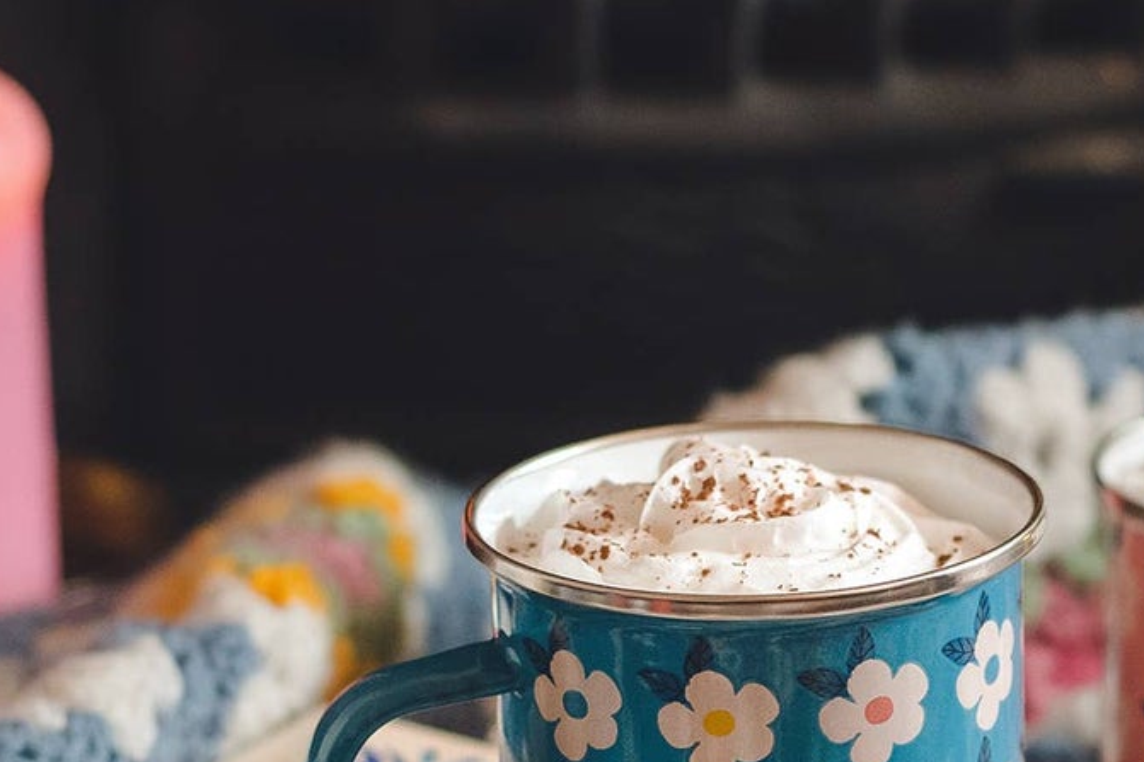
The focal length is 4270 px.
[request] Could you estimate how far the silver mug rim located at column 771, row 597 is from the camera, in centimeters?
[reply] 63.4 cm.
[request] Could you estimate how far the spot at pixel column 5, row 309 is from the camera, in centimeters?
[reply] 88.6 cm.
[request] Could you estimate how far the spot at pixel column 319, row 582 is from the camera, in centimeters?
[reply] 83.0 cm.
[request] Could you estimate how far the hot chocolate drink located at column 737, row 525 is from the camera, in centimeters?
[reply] 65.4 cm.
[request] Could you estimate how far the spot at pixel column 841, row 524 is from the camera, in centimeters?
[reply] 66.0 cm.
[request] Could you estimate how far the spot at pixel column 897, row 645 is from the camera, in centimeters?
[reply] 64.8 cm.
